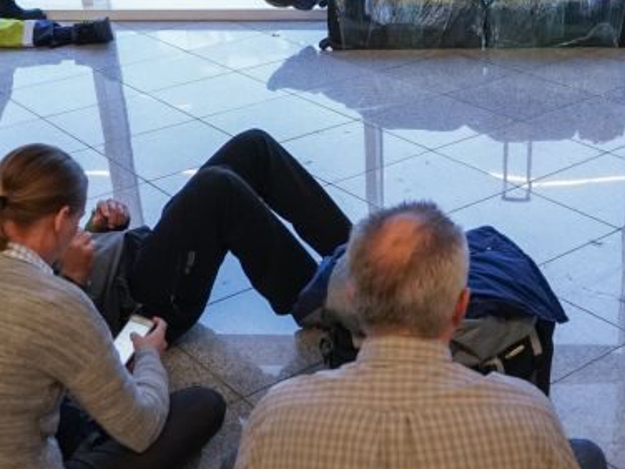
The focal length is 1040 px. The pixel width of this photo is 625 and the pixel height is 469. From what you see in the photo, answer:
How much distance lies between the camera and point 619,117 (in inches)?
171

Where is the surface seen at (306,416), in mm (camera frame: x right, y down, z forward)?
(-4, 235, 1363)

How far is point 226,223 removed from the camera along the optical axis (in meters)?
2.74

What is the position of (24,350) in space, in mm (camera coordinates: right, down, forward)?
(-464, 192, 1840)

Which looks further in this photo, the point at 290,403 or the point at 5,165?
the point at 5,165

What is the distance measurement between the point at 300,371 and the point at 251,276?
0.98ft

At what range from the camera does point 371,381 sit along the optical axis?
134 cm

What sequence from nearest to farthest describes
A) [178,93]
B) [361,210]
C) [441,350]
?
[441,350] < [361,210] < [178,93]

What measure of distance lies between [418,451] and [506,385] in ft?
0.58

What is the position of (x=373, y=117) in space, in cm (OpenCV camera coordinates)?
(27, -51, 453)

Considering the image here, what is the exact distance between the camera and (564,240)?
3296 mm

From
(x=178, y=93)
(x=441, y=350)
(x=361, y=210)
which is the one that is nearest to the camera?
(x=441, y=350)

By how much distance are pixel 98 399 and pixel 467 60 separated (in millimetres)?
3673

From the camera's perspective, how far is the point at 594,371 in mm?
2609

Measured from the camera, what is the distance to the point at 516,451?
1.32 m

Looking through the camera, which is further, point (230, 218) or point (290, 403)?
point (230, 218)

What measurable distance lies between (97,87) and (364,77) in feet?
4.08

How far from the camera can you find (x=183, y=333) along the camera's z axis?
294cm

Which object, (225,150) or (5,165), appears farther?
(225,150)

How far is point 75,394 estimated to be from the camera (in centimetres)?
195

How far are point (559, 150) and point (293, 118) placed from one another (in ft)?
3.90

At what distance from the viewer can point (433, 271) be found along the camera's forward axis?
1350 mm

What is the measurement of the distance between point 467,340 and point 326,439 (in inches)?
34.1
